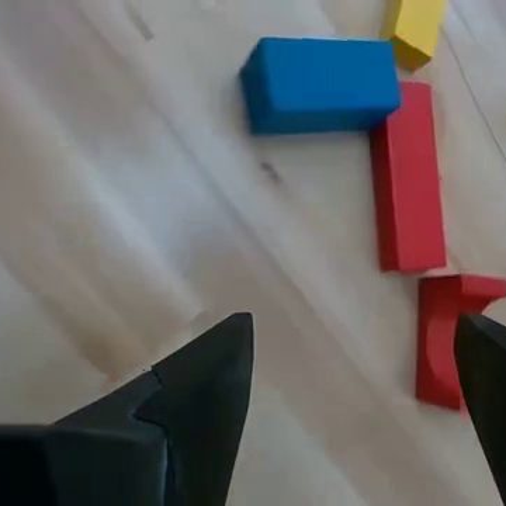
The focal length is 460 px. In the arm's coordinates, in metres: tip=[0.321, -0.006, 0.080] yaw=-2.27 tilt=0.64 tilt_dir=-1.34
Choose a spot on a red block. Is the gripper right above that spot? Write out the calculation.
Red block: at (404, 145)
Going straight down, the gripper lands at: (249, 327)
Gap right in the image ≈ 0.068 m
Gap up in the image ≈ 0.084 m
Image right, in the arm's axes = (cos(yaw), sin(yaw)) = (cos(-2.27), sin(-2.27)) = (-0.644, -0.765)
Image up, in the arm's axes = (-sin(yaw), cos(yaw)) = (0.765, -0.644)
Move = gap right × image right + gap up × image up = 0.068 × (-0.644, -0.765) + 0.084 × (0.765, -0.644) = (0.020, -0.106) m
New position = tip + move = (0.321, -0.006) + (0.020, -0.106) = (0.341, -0.112) m
Length of the move = √(0.020² + (-0.106)²) = 0.108 m
Lined up (within 0.02 m)? 0.108 ≥ 0.02, so no
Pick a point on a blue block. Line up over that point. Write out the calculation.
Blue block: at (319, 82)
Going straight down, the gripper lands at: (249, 327)
Gap right in the image ≈ 0.017 m
Gap up in the image ≈ 0.096 m
Image right, in the arm's axes = (cos(yaw), sin(yaw)) = (cos(-2.27), sin(-2.27)) = (-0.644, -0.765)
Image up, in the arm's axes = (-sin(yaw), cos(yaw)) = (0.765, -0.644)
Move = gap right × image right + gap up × image up = 0.017 × (-0.644, -0.765) + 0.096 × (0.765, -0.644) = (0.062, -0.075) m
New position = tip + move = (0.321, -0.006) + (0.062, -0.075) = (0.383, -0.081) m
Length of the move = √(0.062² + (-0.075)²) = 0.097 m
Lined up to begin with (within 0.02 m)? 0.097 ≥ 0.02, so no
